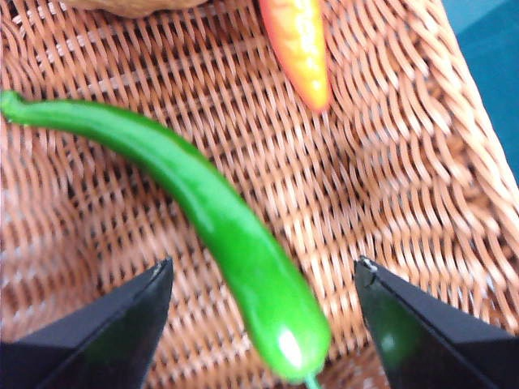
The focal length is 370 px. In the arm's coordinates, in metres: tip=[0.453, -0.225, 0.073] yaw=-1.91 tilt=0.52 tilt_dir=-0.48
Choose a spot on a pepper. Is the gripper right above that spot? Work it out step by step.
Pepper: at (219, 214)
Where the gripper would land: (263, 268)
Offset right in the image ≈ -0.018 m
Offset up in the image ≈ 0.021 m
Image right, in the arm's axes = (cos(yaw), sin(yaw)) = (cos(-1.91), sin(-1.91)) = (-0.333, -0.943)
Image up, in the arm's axes = (-sin(yaw), cos(yaw)) = (0.943, -0.333)
Move = offset right × image right + offset up × image up = -0.018 × (-0.333, -0.943) + 0.021 × (0.943, -0.333) = (0.026, 0.010) m
Goal = tip + move = (0.453, -0.225) + (0.026, 0.010) = (0.479, -0.215) m
Length of the move = √(0.026² + 0.010²) = 0.028 m
Lined up (within 0.02 m)? 0.028 ≥ 0.02, so no
